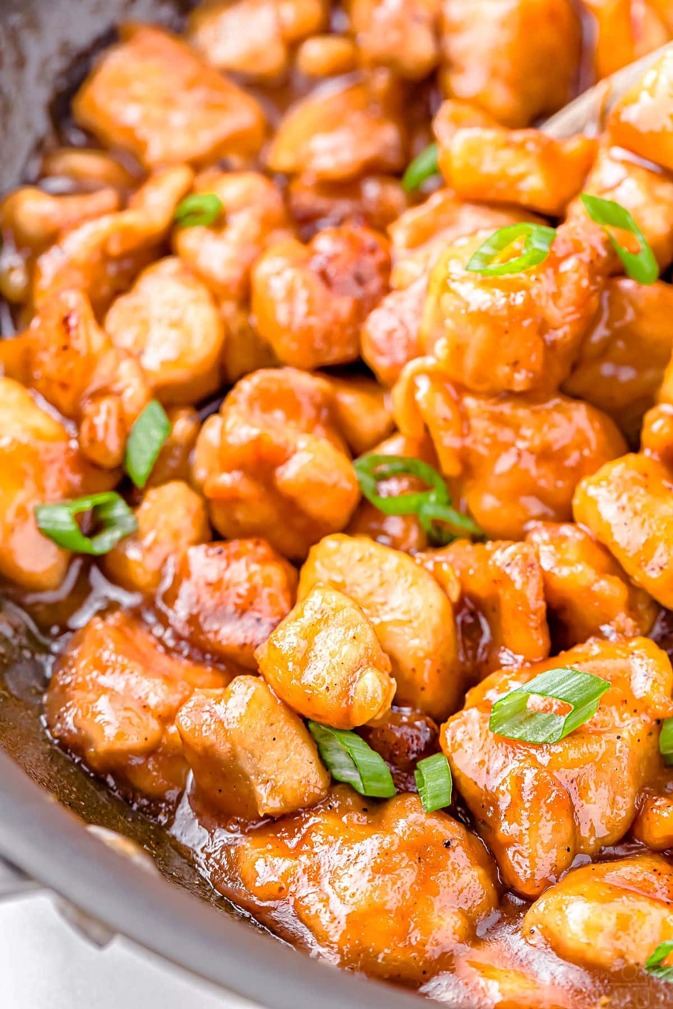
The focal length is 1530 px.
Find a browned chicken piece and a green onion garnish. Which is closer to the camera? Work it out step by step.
Browned chicken piece: pixel (367, 883), depth ≈ 22.7 cm
Green onion garnish: pixel (414, 501), depth ≈ 27.1 cm
Comparison: 22.7 < 27.1
Closer to the camera: browned chicken piece
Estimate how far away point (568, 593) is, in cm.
25.1
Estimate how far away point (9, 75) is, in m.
0.314
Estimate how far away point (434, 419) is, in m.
0.265
